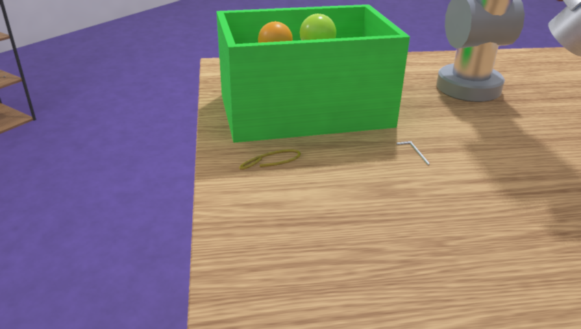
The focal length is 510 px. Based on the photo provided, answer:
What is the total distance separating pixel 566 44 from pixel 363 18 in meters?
0.395

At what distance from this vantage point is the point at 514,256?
64.6cm

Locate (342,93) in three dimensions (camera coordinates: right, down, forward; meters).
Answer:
(0.088, -0.121, 0.872)

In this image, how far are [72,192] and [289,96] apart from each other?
1.344m

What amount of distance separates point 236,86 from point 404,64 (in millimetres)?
289

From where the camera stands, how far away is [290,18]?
3.206 ft

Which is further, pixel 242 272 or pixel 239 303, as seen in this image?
pixel 242 272

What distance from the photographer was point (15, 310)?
1422mm

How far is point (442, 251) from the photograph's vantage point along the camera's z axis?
2.133 ft

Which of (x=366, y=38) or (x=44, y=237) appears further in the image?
(x=44, y=237)

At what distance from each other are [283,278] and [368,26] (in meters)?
0.578

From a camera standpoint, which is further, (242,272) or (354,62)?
(354,62)

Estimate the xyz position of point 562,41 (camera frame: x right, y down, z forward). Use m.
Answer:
(0.386, -0.175, 0.724)

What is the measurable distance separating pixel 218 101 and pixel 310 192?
0.353 m

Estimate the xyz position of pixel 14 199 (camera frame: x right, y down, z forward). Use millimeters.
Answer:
(-1009, 126, 1862)

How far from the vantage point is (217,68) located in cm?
116.1

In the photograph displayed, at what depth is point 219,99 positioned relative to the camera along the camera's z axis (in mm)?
1023

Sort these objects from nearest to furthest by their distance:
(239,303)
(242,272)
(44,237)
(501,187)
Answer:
(239,303) < (242,272) < (501,187) < (44,237)

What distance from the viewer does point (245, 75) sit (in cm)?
81.7

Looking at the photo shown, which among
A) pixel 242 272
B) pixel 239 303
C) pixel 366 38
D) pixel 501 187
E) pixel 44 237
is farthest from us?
pixel 44 237

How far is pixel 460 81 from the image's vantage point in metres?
1.033

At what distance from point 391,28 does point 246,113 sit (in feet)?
0.956

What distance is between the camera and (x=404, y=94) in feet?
3.477
